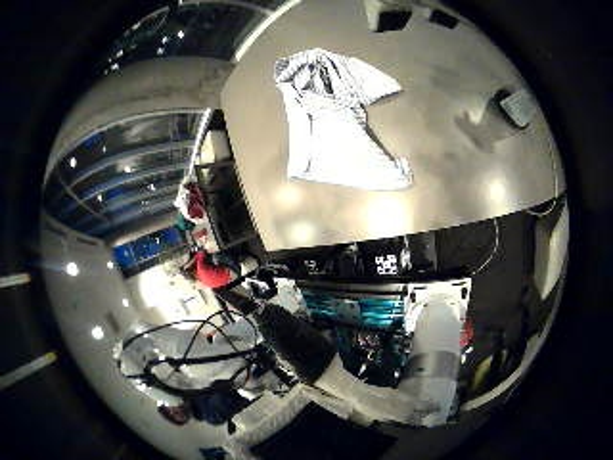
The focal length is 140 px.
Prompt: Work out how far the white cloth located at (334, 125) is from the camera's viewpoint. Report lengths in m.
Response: 0.271

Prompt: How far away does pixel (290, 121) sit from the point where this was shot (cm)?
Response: 36.1

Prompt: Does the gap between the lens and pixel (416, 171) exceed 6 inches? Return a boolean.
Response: true

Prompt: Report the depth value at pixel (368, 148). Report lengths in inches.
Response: 9.0

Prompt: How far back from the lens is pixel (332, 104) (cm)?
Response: 25.6

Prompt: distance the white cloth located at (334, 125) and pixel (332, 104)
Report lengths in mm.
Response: 53

